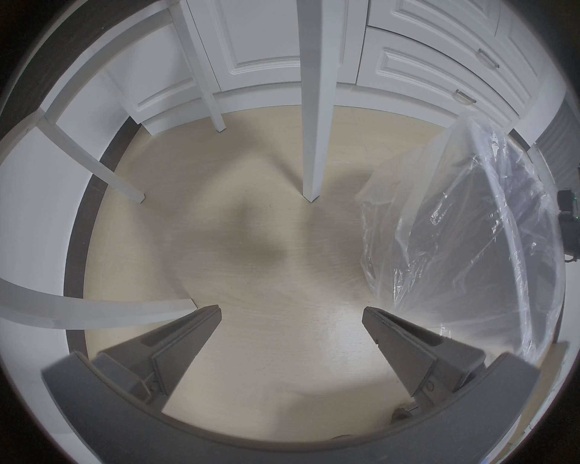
The distance from the camera to the surface at (282, 127) is 39.2 cm.
The depth offset of the surface at (204, 169) relative to the surface at (335, 351) is 14.0 cm.
Of the surface at (357, 285) and the surface at (368, 174), nearest the camera position is the surface at (357, 285).
The surface at (287, 372) is at a depth of 21.9 cm.
Looking through the camera, the surface at (229, 154) is about 37.3 cm away.
